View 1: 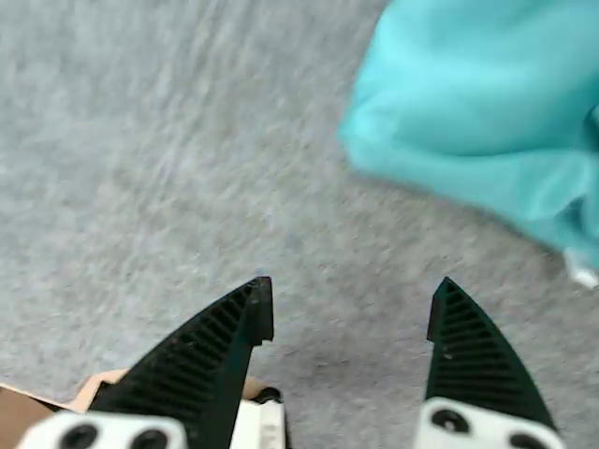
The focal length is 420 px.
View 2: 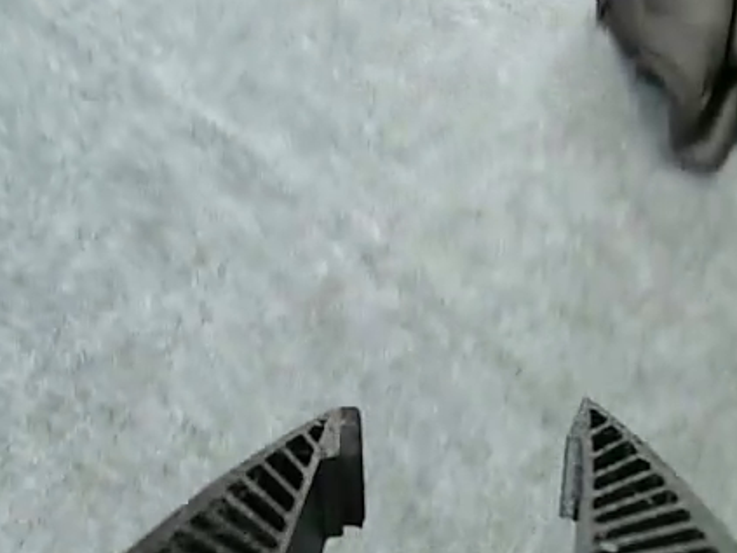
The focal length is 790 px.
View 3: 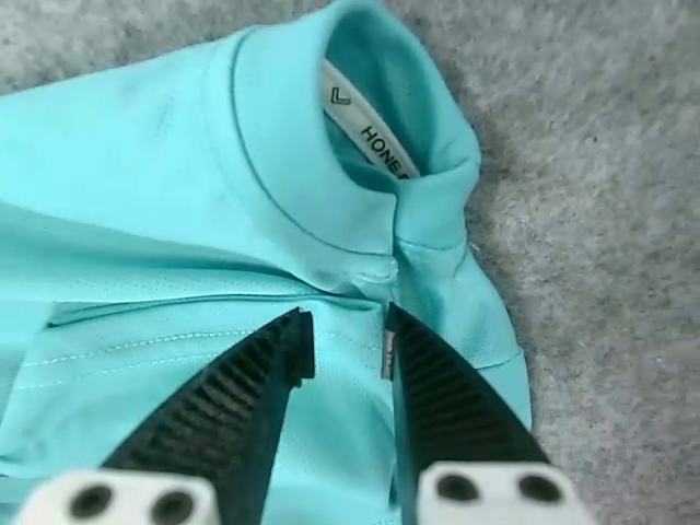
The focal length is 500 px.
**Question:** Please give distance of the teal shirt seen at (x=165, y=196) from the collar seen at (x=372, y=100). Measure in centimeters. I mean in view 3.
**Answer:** 5.4 cm

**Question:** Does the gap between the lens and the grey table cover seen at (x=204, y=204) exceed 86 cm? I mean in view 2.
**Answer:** no

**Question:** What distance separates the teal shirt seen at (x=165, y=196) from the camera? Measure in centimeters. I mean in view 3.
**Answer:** 11.5 cm

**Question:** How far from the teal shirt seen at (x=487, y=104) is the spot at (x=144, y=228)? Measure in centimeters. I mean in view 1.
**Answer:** 16.8 cm

